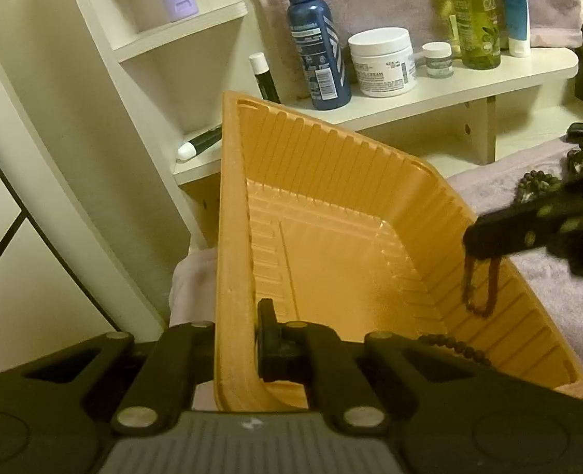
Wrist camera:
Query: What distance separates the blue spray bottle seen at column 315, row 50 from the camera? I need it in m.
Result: 0.324 m
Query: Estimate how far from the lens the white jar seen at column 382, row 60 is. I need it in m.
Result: 0.329 m
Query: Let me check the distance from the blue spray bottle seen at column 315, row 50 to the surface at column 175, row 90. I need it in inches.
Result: 6.4 in
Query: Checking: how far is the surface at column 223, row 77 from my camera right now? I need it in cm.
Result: 38.6 cm
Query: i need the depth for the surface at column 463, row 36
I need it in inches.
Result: 13.6 in
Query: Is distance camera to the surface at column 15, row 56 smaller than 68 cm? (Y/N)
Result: Y
